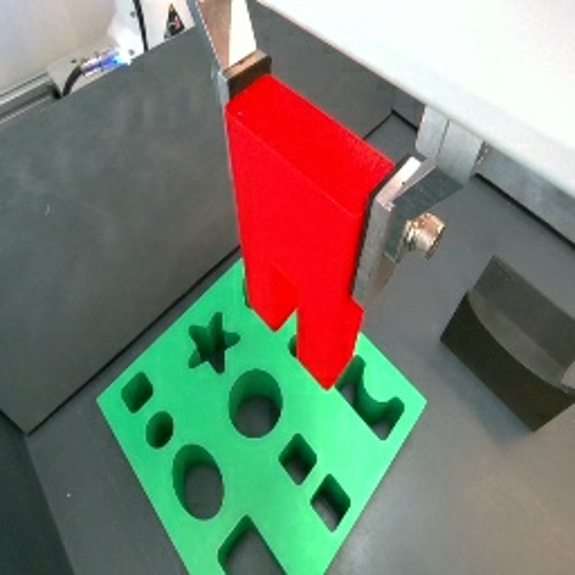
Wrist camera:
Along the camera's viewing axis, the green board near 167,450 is 0.317 m out.
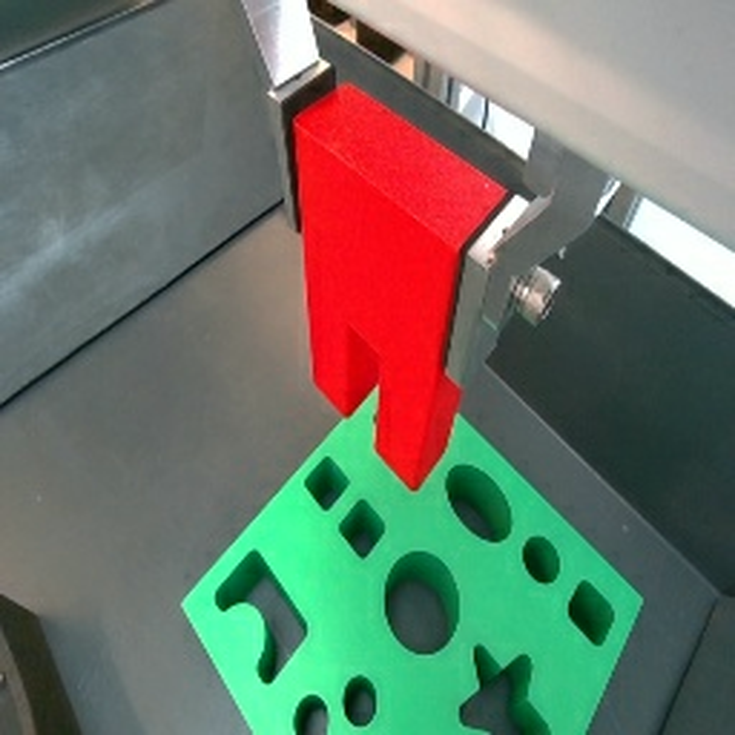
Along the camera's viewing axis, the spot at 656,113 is 0.063 m out.
